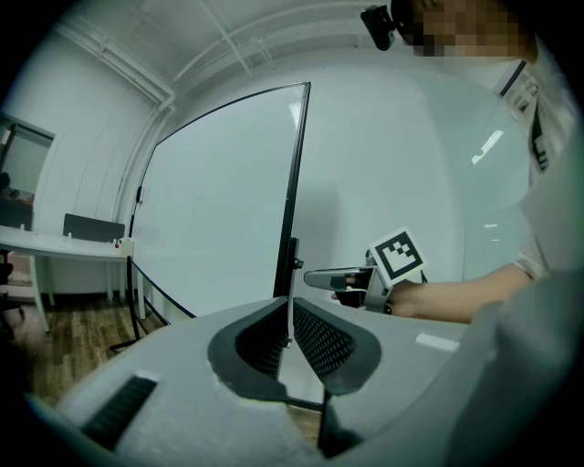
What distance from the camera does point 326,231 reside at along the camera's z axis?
66.4 centimetres

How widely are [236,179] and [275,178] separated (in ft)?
0.412

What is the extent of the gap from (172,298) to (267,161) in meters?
0.615

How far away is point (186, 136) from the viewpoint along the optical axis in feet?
1.725

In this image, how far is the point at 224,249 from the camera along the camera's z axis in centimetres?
35.2

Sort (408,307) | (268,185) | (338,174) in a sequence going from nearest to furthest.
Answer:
(408,307) → (268,185) → (338,174)

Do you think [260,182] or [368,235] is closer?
[260,182]

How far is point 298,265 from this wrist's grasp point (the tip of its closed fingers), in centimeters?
18.4

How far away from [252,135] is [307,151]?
0.460 m

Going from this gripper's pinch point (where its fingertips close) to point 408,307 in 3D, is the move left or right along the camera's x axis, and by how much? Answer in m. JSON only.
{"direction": "right", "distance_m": 0.163}

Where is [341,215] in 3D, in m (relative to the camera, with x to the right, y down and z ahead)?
(0.238, -0.081, 0.651)

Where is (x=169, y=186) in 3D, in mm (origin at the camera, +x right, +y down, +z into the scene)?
(-579, -215, 500)

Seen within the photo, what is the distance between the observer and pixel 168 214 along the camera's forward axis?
1.544 feet

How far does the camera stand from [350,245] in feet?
2.040

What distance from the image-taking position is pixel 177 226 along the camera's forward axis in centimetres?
43.7

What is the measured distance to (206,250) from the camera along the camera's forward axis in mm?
373

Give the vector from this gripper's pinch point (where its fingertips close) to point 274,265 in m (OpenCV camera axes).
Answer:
(-0.050, 0.022, 0.193)

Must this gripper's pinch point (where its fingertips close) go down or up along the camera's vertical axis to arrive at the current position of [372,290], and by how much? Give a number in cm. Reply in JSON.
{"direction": "down", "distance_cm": 2.8}

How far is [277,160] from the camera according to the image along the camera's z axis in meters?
0.336

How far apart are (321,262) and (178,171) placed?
79.8 centimetres

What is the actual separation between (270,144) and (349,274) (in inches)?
14.97

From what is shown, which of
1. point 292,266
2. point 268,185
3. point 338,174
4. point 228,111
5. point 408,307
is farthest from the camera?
point 338,174

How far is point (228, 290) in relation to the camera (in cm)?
33.4

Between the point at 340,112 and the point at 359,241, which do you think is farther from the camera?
the point at 340,112

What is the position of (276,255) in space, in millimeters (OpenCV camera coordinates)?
(-38, 53, 305)

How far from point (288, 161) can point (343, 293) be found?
32.0 cm

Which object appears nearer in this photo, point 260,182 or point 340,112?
point 260,182
